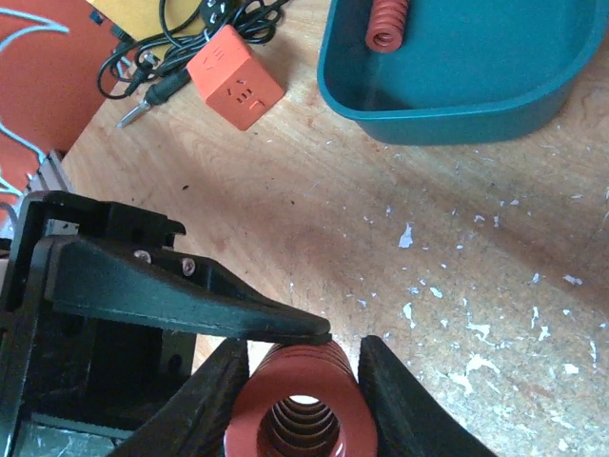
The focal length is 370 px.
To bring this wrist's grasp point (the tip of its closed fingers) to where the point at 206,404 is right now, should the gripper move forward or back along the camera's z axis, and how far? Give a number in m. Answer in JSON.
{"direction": "back", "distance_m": 0.034}

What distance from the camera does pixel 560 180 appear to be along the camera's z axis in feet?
0.75

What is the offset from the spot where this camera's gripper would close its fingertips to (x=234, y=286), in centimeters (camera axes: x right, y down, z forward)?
(-2.5, -1.1, 4.0)

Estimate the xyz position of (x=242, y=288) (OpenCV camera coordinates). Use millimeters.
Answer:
(-21, 22, 133)

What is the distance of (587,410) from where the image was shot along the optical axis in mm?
193

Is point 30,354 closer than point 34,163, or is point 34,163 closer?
point 30,354

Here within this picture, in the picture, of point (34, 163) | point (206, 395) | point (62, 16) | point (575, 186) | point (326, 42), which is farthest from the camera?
point (34, 163)

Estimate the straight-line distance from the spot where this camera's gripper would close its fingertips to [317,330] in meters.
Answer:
0.007

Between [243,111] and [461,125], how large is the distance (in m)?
0.21

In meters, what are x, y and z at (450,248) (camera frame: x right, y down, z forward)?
(0.101, 0.014, 0.249)

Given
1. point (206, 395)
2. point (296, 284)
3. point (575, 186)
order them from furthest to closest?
point (296, 284), point (575, 186), point (206, 395)

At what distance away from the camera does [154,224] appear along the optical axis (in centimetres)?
15.5

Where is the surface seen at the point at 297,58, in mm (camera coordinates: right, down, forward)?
(-4, -168, 368)

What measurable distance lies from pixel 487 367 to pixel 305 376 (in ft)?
0.62

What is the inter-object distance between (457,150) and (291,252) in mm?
149

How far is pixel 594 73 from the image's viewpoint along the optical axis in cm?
23.5

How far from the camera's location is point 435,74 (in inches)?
11.28

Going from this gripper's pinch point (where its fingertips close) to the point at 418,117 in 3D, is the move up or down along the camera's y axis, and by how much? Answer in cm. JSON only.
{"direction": "up", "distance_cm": 9.6}

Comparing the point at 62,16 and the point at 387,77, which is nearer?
the point at 387,77

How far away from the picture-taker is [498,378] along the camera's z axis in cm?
21.6

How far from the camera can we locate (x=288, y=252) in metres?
0.31

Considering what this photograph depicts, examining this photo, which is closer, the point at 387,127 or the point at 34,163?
the point at 387,127

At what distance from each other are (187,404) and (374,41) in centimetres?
31.6

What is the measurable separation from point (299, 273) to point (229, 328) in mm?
205

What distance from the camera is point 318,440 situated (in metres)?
0.09

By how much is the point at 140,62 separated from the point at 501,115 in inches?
16.49

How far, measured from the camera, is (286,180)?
1.092 ft
